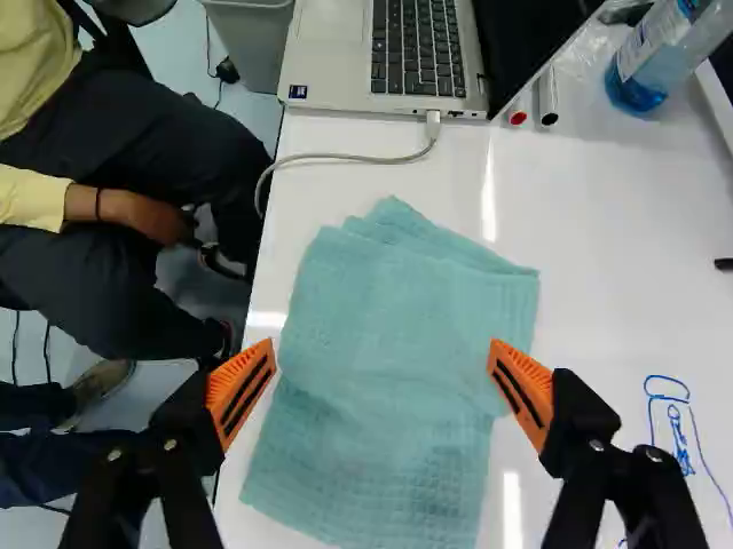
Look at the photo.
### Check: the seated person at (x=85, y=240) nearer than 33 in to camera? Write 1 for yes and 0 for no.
1

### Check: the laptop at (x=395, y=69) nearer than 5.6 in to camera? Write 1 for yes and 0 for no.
0

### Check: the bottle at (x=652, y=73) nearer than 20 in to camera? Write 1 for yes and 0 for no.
1

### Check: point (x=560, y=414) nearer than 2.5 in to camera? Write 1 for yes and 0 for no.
0

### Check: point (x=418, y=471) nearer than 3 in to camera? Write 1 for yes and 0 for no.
0

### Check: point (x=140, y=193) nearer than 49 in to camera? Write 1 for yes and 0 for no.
1

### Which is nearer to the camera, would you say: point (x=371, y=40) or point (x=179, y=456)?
Looking at point (x=371, y=40) and point (x=179, y=456), what sits nearer the lens is point (x=179, y=456).

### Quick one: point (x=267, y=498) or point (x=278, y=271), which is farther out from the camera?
Of point (x=278, y=271) and point (x=267, y=498), the camera is farther from point (x=278, y=271).

